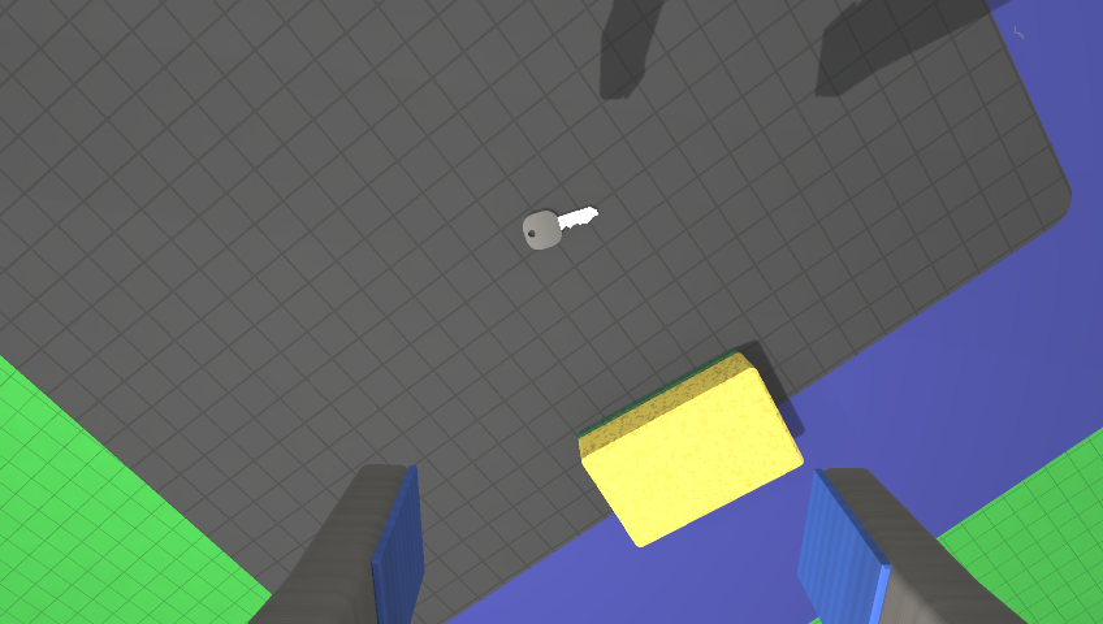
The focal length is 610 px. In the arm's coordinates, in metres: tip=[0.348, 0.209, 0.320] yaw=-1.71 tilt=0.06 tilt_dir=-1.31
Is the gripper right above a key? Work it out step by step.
Key: pixel (553, 225)
Where the gripper would land: (550, 241)
Offset right in the image ~ 0.002 m
Offset up in the image ~ 0.009 m
Image right, in the arm's axes = (cos(yaw), sin(yaw)) = (cos(-1.71), sin(-1.71)) = (-0.139, -0.990)
Image up, in the arm's axes = (-sin(yaw), cos(yaw)) = (0.990, -0.139)
Move = offset right * image right + offset up * image up = 0.002 * (-0.139, -0.990) + 0.009 * (0.990, -0.139) = (0.009, -0.003) m
New position = tip + move = (0.348, 0.209) + (0.009, -0.003) = (0.357, 0.206) m
Length of the move = sqrt(0.009**2 + (-0.003)**2) = 0.009 m
Lined up (within 0.02 m)? 0.009 < 0.02, so yes
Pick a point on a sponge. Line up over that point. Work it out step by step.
Sponge: pixel (688, 447)
Where the gripper would land: (550, 241)
Offset right in the image ~ 0.076 m
Offset up in the image ~ -0.112 m
Image right, in the arm's axes = (cos(yaw), sin(yaw)) = (cos(-1.71), sin(-1.71)) = (-0.139, -0.990)
Image up, in the arm's axes = (-sin(yaw), cos(yaw)) = (0.990, -0.139)
Move = offset right * image right + offset up * image up = 0.076 * (-0.139, -0.990) + (-0.112) * (0.990, -0.139) = (-0.121, -0.060) m
New position = tip + move = (0.348, 0.209) + (-0.121, -0.060) = (0.227, 0.149) m
Length of the move = sqrt((-0.121)**2 + (-0.060)**2) = 0.135 m
Lined up to begin with (within 0.02 m)? 0.135 >= 0.02, so no
